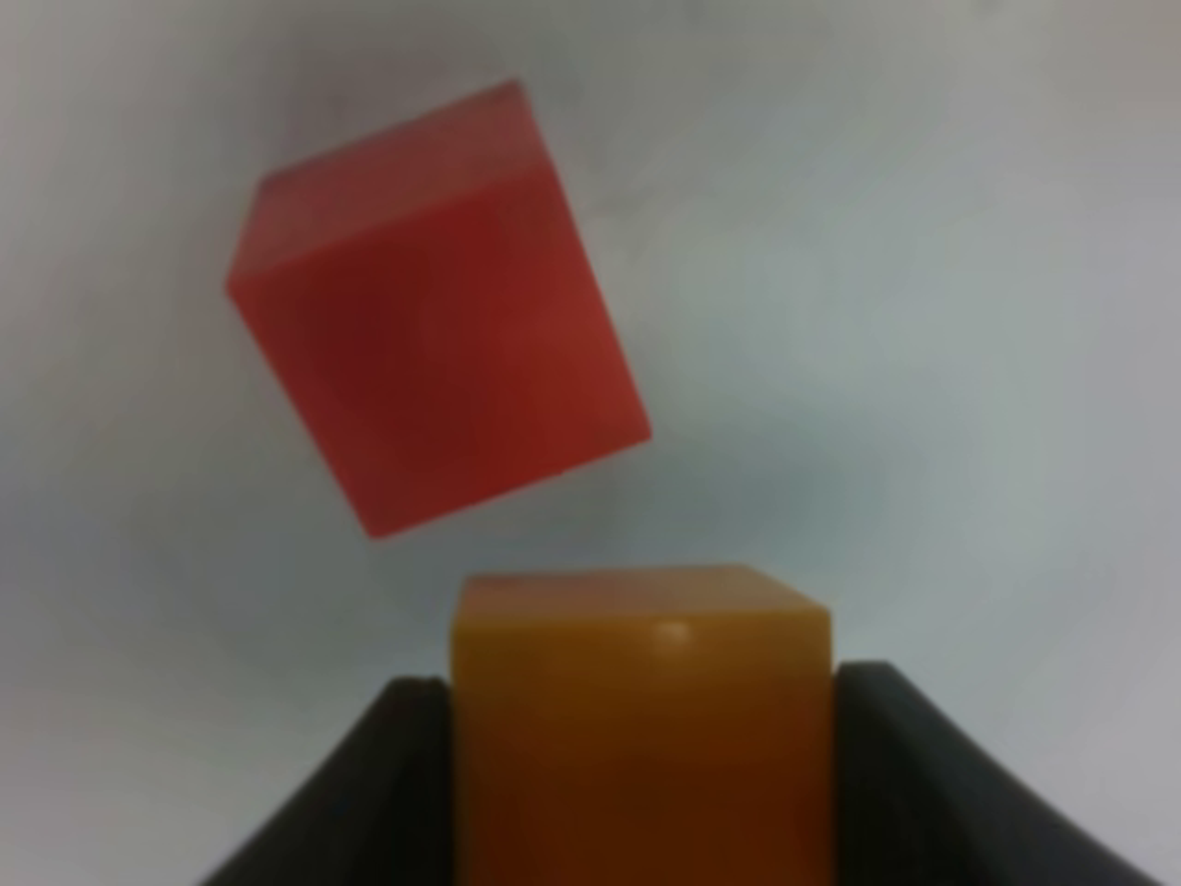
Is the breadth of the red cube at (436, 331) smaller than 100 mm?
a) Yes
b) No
a
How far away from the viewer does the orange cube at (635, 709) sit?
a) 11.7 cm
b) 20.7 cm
a
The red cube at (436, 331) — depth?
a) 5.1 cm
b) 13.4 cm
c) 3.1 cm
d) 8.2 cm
b
